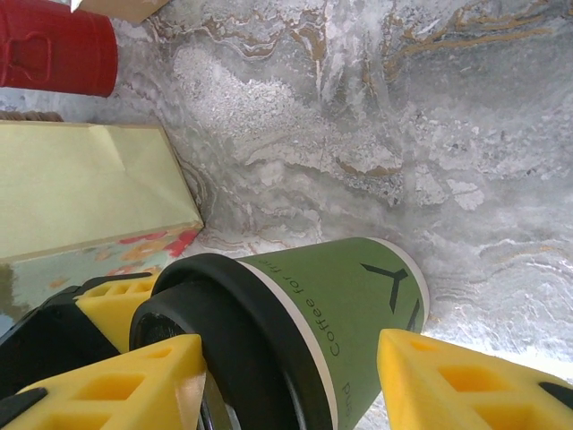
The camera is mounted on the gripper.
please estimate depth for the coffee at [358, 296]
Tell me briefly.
Estimated at 12.8 centimetres.
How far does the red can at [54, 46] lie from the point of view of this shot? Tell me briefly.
The camera is 33.2 centimetres from the red can at [54, 46].
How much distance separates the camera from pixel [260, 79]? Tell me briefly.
About 23.3 centimetres from the camera.
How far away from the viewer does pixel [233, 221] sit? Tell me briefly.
I'd estimate 27.8 centimetres.
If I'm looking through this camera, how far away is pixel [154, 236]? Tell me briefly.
Pixel [154, 236] sits about 27.5 centimetres away.
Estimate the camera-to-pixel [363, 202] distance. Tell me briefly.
It's about 19.3 centimetres away.
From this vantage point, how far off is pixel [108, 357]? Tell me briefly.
Estimated at 18.8 centimetres.
